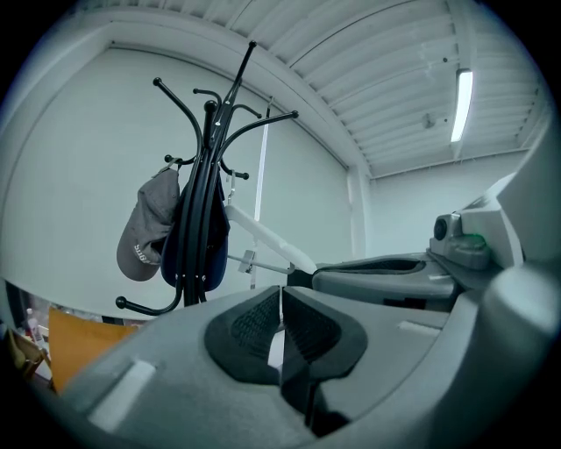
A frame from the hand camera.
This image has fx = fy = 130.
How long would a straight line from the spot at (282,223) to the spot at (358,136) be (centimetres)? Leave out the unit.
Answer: 209
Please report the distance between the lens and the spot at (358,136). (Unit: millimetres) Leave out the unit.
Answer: 1789
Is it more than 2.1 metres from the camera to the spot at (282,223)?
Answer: Nope.
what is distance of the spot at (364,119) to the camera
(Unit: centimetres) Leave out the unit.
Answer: 145
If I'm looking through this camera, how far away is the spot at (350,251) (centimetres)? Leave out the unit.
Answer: 192
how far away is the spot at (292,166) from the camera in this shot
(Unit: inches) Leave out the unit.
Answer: 46
